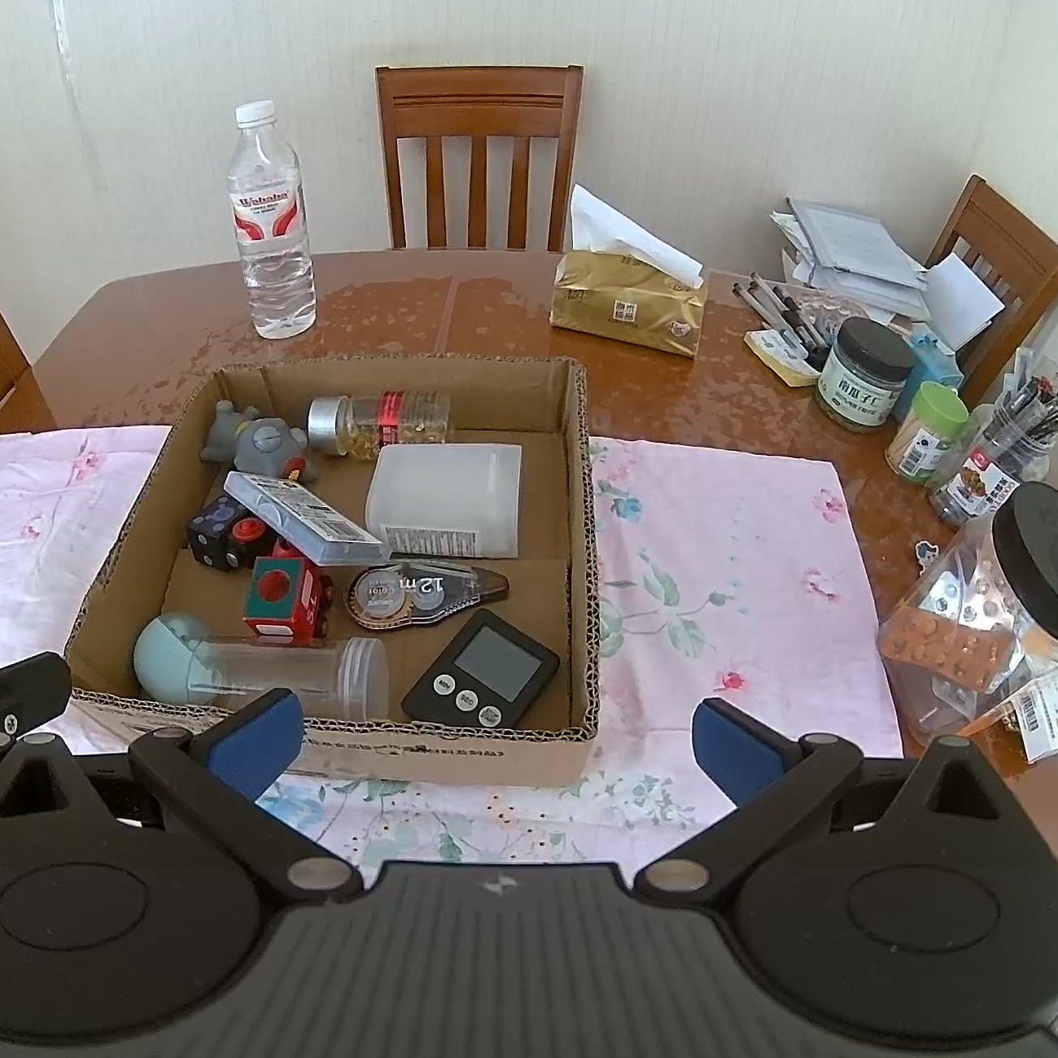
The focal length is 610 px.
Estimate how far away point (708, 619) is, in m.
0.346
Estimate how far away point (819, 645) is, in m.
0.334
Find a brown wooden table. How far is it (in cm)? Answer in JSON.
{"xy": [439, 310], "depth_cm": 53.5}
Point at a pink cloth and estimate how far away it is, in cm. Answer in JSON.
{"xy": [724, 530], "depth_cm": 38.4}
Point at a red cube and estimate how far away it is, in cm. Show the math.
Pixel: (281, 599)
Edges: (279, 636), (296, 553)
Apparent size = sqrt((296 - 279)^2 + (636 - 553)^2) = 85 px
Real size: about 4.1 cm
Distance = focal length * real size / apparent size = 610 * 4.1 / 85 = 29.4 cm
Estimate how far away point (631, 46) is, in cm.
82.6
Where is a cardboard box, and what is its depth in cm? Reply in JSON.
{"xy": [578, 522], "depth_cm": 31.4}
